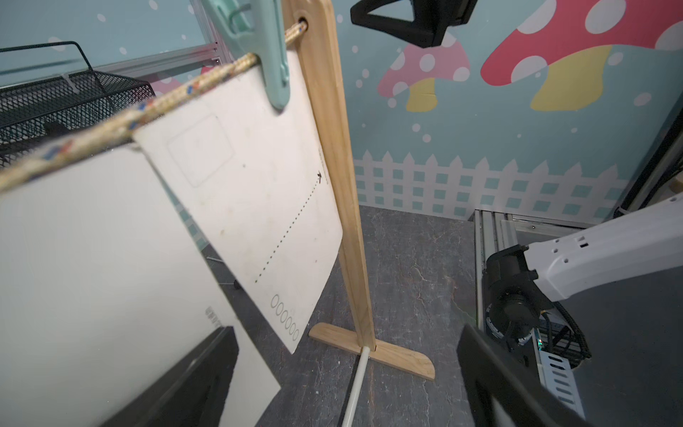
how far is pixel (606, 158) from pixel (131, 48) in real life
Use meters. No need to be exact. Around 1.03 meters
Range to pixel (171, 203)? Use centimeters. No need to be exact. Around 8 centimeters
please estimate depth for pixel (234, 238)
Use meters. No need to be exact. Around 0.10 meters
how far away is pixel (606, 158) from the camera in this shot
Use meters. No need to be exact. Around 0.49 meters
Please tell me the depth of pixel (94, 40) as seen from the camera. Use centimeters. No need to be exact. Around 46 centimeters
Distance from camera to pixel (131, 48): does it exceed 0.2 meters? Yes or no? Yes
